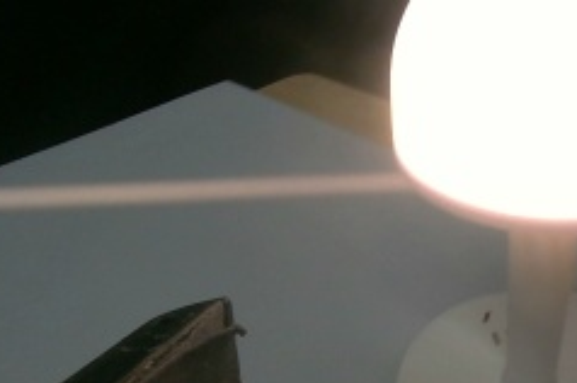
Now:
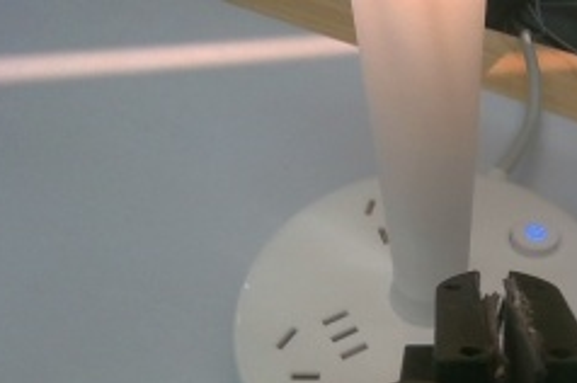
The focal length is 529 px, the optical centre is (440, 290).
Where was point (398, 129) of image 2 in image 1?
[527, 289]
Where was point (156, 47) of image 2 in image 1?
[321, 176]
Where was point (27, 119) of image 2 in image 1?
[235, 229]
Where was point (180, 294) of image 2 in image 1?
[345, 366]
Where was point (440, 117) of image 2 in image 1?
[552, 285]
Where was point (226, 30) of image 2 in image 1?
[372, 165]
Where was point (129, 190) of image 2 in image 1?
[307, 287]
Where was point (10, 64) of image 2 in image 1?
[222, 186]
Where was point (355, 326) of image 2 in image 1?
out of view
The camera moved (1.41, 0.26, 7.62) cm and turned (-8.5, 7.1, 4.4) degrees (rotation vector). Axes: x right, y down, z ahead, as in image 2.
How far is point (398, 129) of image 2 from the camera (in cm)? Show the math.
Match in image 1: (527, 289)
Lens distortion: small
With the camera's turn undone = (527, 289) rotated by (8.5, -7.1, -4.4) degrees = (458, 206)
Shift in y = 206 − 129 = 77 px
Pixels from centre = 206 − 290 = -84 px
Depth = (focal length × move down − pixels from centre × move ahead) ÷ shift = (529 × 0.26 − (-84) × 7.62) ÷ 77 = (137.54 − (-640.08)) ÷ 77 = 777.62 ÷ 77 = 10.1 cm
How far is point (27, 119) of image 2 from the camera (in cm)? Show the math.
Match in image 1: (235, 229)
Lens distortion: small
With the camera's turn undone = (235, 229) rotated by (8.5, -7.1, -4.4) degrees = (141, 161)
Shift in x = 141 − 27 = 114 px
Pixels from centre = 141 − 440 = -299 px
Depth = (focal length × move right − pixels from centre × move ahead) ÷ shift = (529 × 1.41 − (-299) × 7.62) ÷ 114 = (745.89 − (-2278.38)) ÷ 114 = 3024.27 ÷ 114 = 26.5 cm
